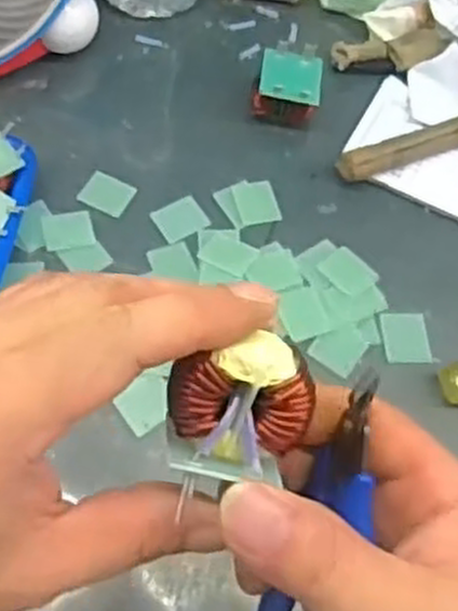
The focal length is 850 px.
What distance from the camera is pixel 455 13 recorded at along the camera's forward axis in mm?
689

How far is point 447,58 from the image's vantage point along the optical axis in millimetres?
684

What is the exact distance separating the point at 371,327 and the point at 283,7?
31.6cm

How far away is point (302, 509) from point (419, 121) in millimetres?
481

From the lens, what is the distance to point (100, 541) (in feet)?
0.850

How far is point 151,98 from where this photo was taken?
2.229 ft

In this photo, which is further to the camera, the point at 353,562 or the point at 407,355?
the point at 407,355

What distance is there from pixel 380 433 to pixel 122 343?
9.9cm

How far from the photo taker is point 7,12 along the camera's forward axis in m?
0.608

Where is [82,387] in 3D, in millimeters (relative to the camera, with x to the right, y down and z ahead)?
(-40, 22, 232)

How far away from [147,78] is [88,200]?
0.135 metres

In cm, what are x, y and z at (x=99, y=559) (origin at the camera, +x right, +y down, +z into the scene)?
(-3.8, 7.3, 25.8)

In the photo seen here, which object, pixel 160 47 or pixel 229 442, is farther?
pixel 160 47

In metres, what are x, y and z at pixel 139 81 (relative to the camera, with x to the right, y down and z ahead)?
(-0.073, -0.185, 0.687)

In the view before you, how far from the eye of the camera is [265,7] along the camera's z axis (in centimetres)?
73.6

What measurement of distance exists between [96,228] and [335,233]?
0.569 feet

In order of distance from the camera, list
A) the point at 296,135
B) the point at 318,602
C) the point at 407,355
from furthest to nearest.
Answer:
the point at 296,135, the point at 407,355, the point at 318,602

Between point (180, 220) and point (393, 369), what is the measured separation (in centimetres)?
17.8

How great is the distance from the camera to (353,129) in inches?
26.39

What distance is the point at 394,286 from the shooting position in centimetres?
61.8

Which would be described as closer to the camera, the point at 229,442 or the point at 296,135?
the point at 229,442

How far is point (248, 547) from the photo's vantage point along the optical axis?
0.251m

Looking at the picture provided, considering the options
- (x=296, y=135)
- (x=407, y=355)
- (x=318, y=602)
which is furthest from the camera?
(x=296, y=135)
